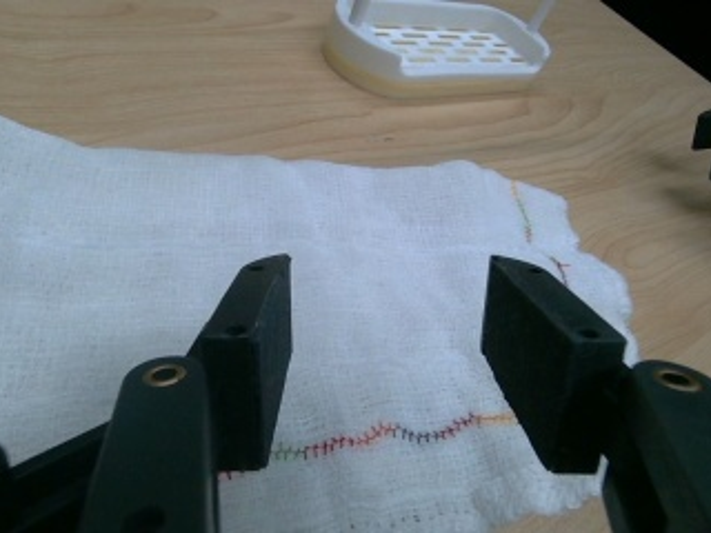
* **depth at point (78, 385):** 12.1 centimeters
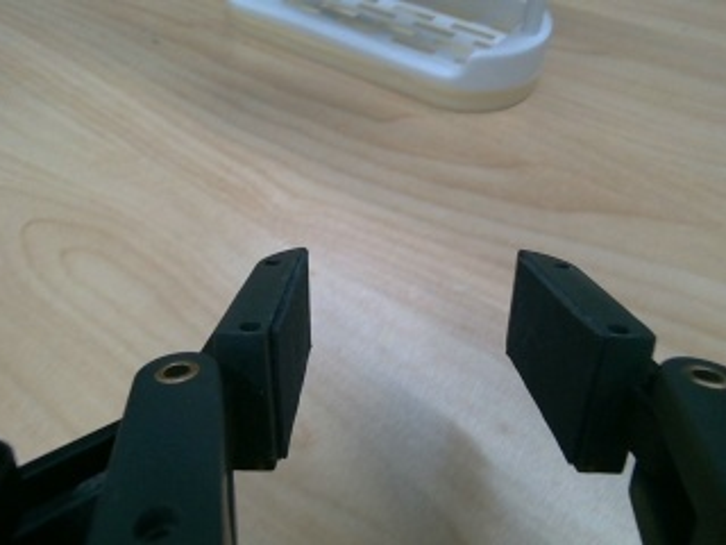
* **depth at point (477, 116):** 20.5 centimeters
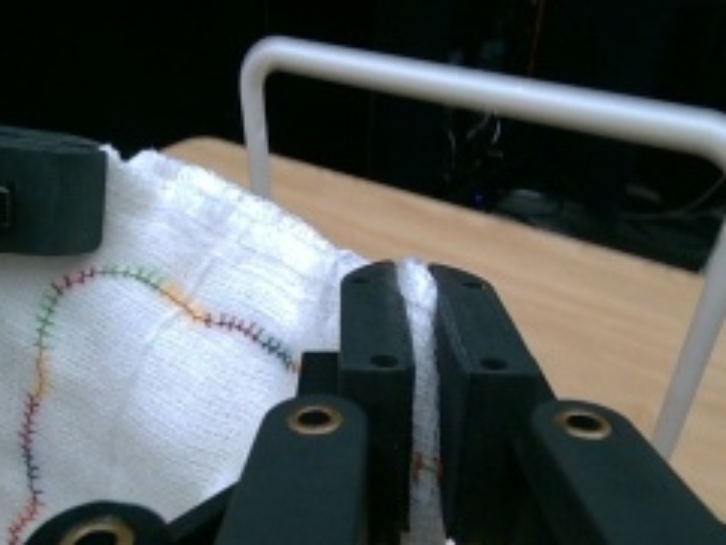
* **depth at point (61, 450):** 13.8 centimeters
